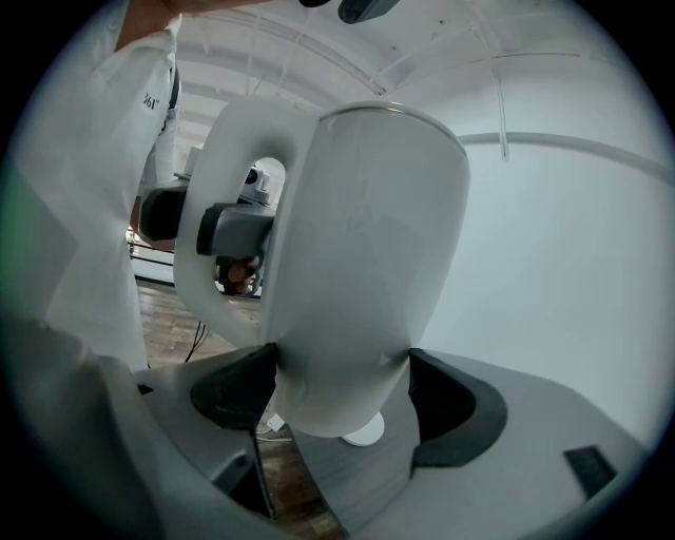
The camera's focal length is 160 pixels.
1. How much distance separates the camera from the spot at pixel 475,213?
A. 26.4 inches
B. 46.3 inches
A.
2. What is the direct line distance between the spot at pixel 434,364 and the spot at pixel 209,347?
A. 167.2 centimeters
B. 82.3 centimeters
A.
